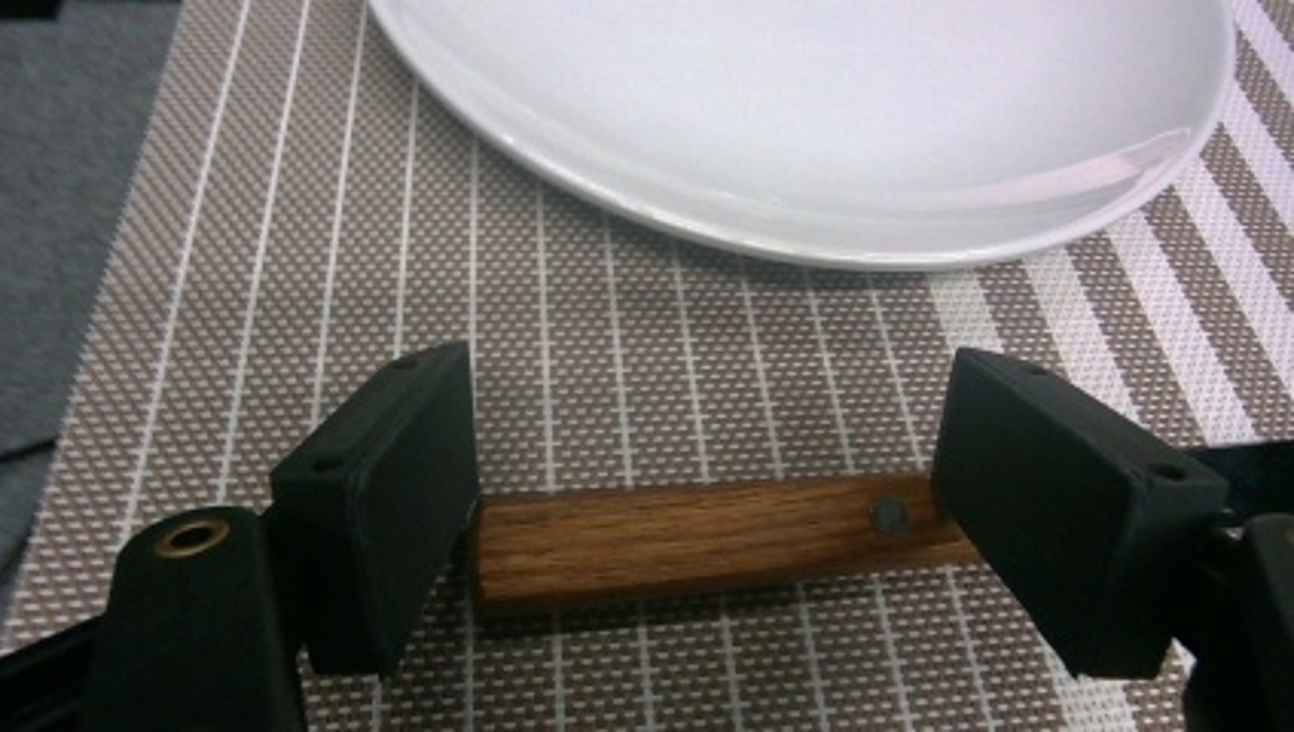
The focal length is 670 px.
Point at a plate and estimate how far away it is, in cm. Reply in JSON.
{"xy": [825, 126], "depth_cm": 14.6}
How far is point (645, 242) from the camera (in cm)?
13.1
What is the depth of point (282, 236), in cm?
12.3
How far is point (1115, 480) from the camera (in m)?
0.063
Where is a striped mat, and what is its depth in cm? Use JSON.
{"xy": [642, 349], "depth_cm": 12.1}
